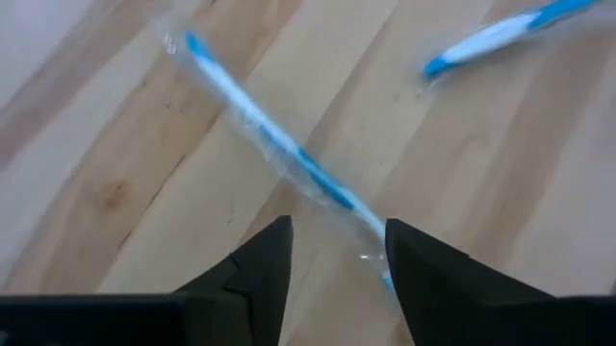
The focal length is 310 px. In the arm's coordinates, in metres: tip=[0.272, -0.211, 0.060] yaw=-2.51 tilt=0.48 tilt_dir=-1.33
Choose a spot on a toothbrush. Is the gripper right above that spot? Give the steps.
Toothbrush: pixel (260, 135)
Going straight down, the gripper lands at: (311, 222)
Error right in the picture: about -0.026 m
Error up in the picture: about 0.045 m
Picture right, in the arm's axes = (cos(yaw), sin(yaw)) = (cos(-2.51), sin(-2.51)) = (-0.807, -0.590)
Picture up, in the arm's axes = (-sin(yaw), cos(yaw)) = (0.590, -0.807)
Move = error right * picture right + error up * picture up = -0.026 * (-0.807, -0.590) + 0.045 * (0.590, -0.807) = (0.048, -0.021) m
New position = tip + move = (0.272, -0.211) + (0.048, -0.021) = (0.320, -0.232) m
Length of the move = sqrt(0.048^2 + (-0.021)^2) = 0.052 m
Lined up (within 0.02 m)? 0.052 >= 0.02, so no
